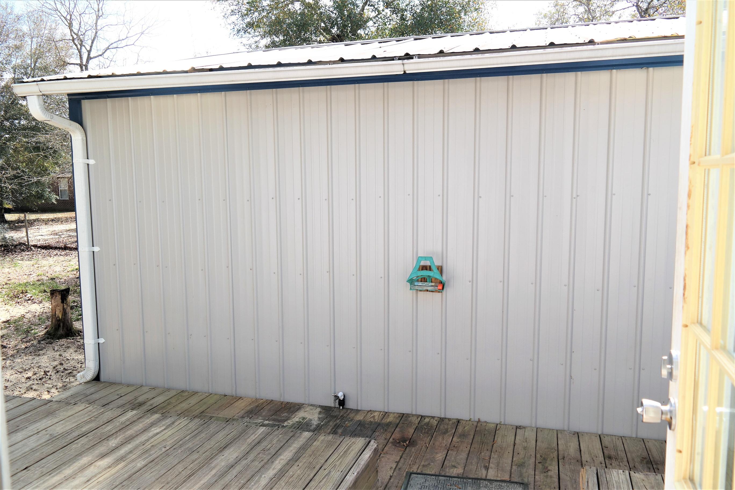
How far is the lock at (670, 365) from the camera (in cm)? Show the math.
Opposite edges: (670, 350), (670, 380)
Physical span: about 6.1 cm
Span in the image = 380 - 350 = 30 px
Focal length: about 550 px
Distance from the camera = focal length * physical span / span in the image = 550 * 6.1 / 30 = 111.8 cm
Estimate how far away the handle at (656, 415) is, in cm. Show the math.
Opposite edges: (636, 410), (676, 410)
Physical span: about 8.1 cm
Span in the image = 676 - 636 = 40 px
Distance from the camera = focal length * physical span / span in the image = 550 * 8.1 / 40 = 111.4 cm
